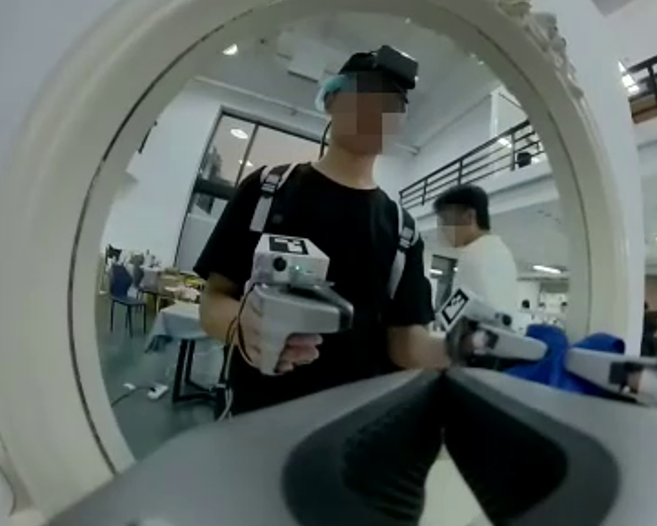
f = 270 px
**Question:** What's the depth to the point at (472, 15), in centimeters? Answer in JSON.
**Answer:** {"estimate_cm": 18.2}

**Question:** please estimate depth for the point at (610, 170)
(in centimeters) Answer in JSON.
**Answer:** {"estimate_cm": 19.4}

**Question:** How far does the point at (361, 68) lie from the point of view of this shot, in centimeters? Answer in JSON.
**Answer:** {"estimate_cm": 49.4}

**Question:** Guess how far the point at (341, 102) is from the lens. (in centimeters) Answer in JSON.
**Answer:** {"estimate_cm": 54.4}

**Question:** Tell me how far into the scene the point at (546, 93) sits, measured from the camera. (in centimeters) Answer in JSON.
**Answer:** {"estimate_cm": 20.2}

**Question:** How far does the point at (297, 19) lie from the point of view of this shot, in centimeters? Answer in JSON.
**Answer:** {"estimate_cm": 19.2}

